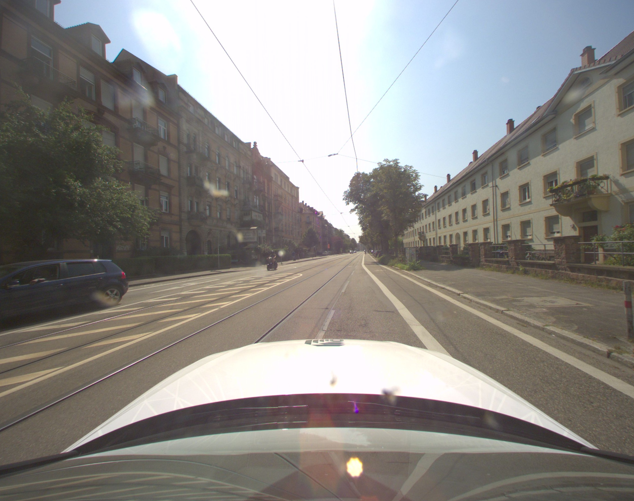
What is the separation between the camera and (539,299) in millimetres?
6090

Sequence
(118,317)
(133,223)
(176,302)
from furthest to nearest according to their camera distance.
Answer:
(133,223), (176,302), (118,317)

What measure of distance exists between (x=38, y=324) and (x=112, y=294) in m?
1.75

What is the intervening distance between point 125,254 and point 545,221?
32.3 m

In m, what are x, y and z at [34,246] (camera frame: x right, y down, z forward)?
(-13.45, -0.18, 11.56)

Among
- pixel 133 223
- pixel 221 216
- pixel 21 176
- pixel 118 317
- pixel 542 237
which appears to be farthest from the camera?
pixel 221 216

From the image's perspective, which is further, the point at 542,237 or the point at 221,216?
the point at 221,216

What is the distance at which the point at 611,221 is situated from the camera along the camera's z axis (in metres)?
12.5

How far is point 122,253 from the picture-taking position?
62.9 feet

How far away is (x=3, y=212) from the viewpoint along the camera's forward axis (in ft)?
30.3

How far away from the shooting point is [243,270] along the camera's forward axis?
2154cm

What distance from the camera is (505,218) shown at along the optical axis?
22.0 meters

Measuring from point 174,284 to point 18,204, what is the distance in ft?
20.8

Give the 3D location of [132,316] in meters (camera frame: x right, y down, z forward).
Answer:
(-4.76, 1.67, 6.22)

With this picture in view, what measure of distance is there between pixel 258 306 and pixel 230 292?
10.5ft

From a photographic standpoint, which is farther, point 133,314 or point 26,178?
point 26,178

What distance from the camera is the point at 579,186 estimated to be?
13.3 metres

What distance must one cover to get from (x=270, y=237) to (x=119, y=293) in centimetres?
4143

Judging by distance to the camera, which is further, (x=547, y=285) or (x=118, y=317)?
(x=547, y=285)

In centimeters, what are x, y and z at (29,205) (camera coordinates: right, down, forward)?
(-1288, -199, 1086)

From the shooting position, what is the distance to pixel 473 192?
93.0 feet

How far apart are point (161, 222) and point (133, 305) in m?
18.3

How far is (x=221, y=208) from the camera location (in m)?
32.6
